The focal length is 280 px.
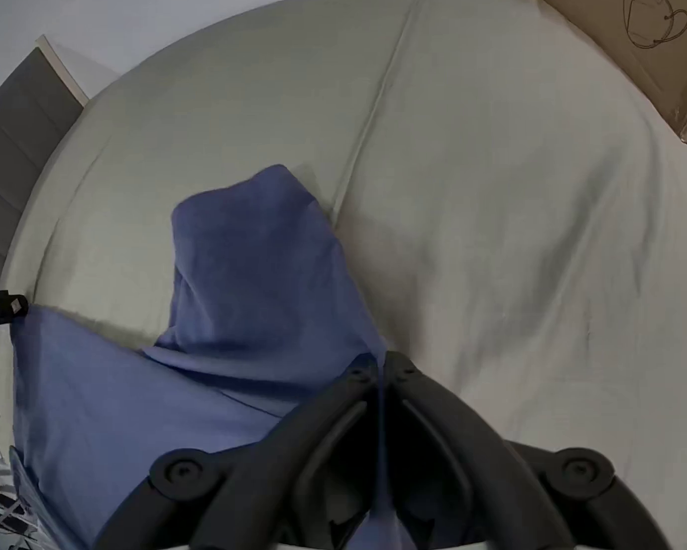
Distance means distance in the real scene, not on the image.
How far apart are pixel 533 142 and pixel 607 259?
11.0 centimetres

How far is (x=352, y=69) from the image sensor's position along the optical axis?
0.822ft

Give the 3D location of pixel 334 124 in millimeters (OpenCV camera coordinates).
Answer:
(-10, -128, 220)

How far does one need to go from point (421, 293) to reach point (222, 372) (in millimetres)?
129

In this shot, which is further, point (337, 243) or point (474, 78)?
point (474, 78)

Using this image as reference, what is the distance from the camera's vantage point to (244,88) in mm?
284

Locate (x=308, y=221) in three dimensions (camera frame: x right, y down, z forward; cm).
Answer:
(-2.2, -3.3, 17.7)

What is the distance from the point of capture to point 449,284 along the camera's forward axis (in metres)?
0.155

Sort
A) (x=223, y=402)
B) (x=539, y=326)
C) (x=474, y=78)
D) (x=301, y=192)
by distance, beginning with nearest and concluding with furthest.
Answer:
(x=539, y=326) < (x=223, y=402) < (x=301, y=192) < (x=474, y=78)

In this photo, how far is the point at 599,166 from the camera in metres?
0.152

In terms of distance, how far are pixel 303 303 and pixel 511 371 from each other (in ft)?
0.402

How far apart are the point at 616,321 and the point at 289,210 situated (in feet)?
0.740

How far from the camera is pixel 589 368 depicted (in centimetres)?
11.7

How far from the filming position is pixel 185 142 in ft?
0.883

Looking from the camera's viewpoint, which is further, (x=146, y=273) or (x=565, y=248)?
(x=146, y=273)

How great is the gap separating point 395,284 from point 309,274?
0.166 feet

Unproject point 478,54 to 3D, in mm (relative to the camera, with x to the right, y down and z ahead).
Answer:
(148, -247, 226)

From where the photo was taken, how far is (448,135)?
0.627 feet

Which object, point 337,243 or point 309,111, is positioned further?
point 309,111

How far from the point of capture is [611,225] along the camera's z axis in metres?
0.137

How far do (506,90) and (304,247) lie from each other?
0.239 metres

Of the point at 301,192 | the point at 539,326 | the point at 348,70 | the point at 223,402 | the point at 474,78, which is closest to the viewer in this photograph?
the point at 539,326

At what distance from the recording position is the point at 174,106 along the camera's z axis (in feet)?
1.049
